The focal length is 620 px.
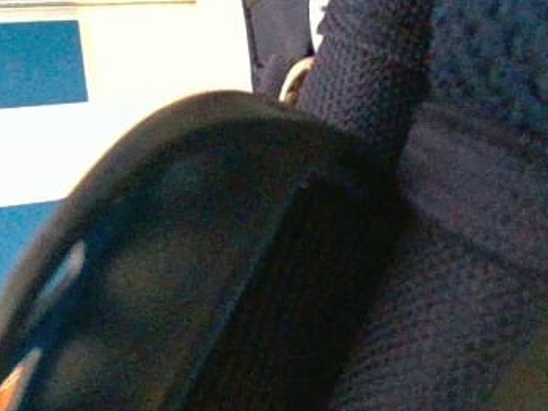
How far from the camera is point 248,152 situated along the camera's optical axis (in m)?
0.052

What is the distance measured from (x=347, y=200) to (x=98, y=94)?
70.1 centimetres

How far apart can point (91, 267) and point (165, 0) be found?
2.396ft

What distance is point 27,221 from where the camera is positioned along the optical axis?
0.680 m

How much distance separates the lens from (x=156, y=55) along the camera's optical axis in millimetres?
737

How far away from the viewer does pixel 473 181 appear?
0.171 ft

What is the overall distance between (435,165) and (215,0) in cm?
58.4

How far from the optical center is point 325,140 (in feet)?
0.178

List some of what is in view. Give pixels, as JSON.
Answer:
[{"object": "navy mesh strap", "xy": [383, 334]}]

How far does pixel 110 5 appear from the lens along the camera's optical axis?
72.0cm

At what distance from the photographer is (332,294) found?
0.060m

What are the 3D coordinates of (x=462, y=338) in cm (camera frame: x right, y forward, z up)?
(1.6, 5.2, -1.1)

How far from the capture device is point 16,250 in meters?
0.674

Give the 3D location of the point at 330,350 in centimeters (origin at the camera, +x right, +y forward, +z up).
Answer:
(0.6, 6.2, -1.5)
